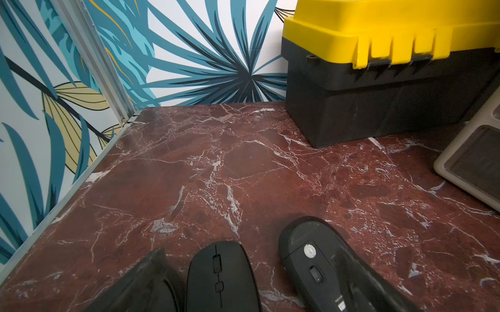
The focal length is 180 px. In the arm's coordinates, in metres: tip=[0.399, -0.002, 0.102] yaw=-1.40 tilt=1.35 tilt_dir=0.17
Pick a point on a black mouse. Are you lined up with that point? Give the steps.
Black mouse: at (221, 288)
Where the gripper would land if lowered vertically: (250, 292)
Error right in the picture ~ -0.023 m
Error up in the picture ~ 0.003 m
Picture right, in the arm's axes = (cos(yaw), sin(yaw)) = (cos(-1.40), sin(-1.40)) = (0.170, -0.985)
Picture up, in the arm's axes = (-sin(yaw), cos(yaw)) = (0.985, 0.170)
Move = error right * picture right + error up * picture up = -0.023 * (0.170, -0.985) + 0.003 * (0.985, 0.170) = (-0.001, 0.023) m
Goal = tip + move = (0.399, -0.002) + (-0.001, 0.023) = (0.398, 0.021) m
Length of the move = sqrt((-0.001)**2 + 0.023**2) = 0.023 m
Lined up (within 0.02 m)? 0.023 >= 0.02, so no
